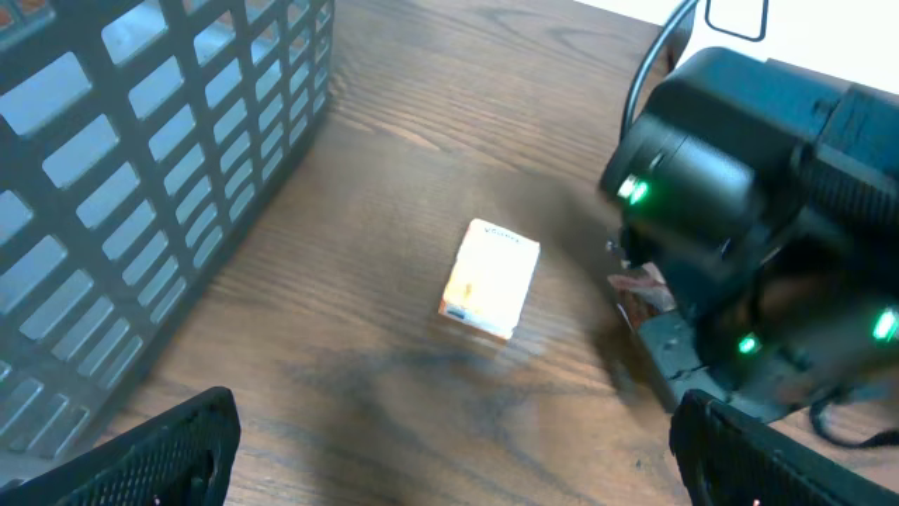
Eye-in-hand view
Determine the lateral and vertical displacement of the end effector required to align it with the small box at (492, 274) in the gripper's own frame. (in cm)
right by 2.7 cm, down by 7.7 cm

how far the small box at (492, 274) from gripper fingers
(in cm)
21.8 cm

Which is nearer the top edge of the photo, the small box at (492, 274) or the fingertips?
the small box at (492, 274)

